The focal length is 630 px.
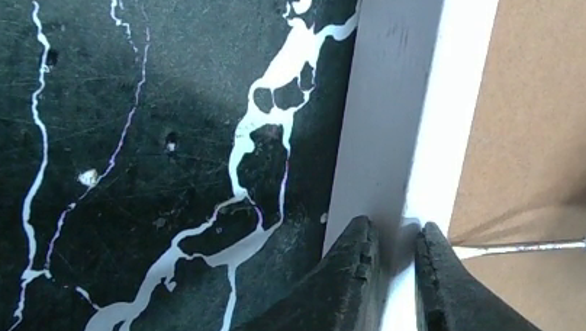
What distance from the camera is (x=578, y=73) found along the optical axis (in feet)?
0.594

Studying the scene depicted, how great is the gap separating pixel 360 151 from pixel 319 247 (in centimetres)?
3.1

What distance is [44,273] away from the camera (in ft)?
0.406

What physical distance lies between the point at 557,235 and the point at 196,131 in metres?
0.140

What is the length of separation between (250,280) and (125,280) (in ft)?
0.103

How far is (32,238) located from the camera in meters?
0.120

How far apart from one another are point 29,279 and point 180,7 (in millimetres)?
56

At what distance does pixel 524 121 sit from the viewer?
173 mm

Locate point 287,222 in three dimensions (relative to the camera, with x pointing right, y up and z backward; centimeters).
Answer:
(-0.1, -1.4, -15.5)

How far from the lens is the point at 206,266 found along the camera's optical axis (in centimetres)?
14.5

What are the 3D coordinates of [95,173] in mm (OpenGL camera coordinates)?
(-35, -1, -122)

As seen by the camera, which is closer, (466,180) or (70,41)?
(70,41)

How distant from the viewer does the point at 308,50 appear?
0.459ft

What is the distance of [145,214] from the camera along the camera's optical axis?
0.432 feet

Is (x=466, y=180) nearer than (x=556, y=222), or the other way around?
(x=466, y=180)

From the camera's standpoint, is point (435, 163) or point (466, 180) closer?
point (435, 163)

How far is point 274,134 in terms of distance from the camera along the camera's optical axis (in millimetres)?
143

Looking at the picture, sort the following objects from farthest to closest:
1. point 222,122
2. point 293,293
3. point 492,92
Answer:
1. point 492,92
2. point 222,122
3. point 293,293

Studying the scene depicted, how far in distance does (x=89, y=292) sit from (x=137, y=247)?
1.2cm

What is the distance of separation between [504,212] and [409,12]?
0.268 ft

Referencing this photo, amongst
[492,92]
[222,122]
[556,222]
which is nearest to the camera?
[222,122]

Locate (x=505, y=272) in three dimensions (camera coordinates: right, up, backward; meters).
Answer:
(0.070, -0.035, -0.198)

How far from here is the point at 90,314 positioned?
0.435 ft
